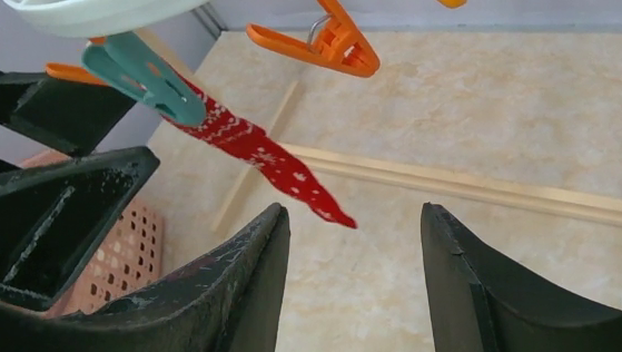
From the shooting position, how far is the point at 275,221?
0.128 meters

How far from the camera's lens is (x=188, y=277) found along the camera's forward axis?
9.3cm

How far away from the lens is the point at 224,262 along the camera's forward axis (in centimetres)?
10.0

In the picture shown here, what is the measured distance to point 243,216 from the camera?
0.717 metres

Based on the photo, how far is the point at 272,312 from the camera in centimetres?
12.2

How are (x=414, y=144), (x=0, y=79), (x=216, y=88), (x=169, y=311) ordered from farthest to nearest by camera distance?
(x=216, y=88), (x=414, y=144), (x=0, y=79), (x=169, y=311)

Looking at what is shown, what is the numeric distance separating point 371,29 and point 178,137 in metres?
0.389

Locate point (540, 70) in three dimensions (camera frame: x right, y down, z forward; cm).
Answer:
(30.5, -13.9, 59.9)

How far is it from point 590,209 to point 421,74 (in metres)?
0.318

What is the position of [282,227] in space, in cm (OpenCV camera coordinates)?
(-0.7, 1.4, 13.4)

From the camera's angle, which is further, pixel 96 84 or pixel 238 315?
pixel 96 84

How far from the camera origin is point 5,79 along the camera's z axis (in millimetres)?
287

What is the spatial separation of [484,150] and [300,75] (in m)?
0.364

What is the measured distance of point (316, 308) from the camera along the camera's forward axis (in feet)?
1.903

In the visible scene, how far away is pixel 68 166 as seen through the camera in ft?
0.724

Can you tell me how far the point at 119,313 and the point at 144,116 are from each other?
92.6cm

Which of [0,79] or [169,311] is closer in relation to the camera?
[169,311]

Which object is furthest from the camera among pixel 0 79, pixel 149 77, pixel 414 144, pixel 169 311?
pixel 414 144

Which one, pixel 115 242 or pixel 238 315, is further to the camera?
pixel 115 242

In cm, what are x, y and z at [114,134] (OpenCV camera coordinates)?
(-35.1, -7.7, 91.1)

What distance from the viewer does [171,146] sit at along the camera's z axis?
0.881m

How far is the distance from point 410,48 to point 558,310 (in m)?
0.715

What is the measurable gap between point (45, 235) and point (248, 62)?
2.363 ft
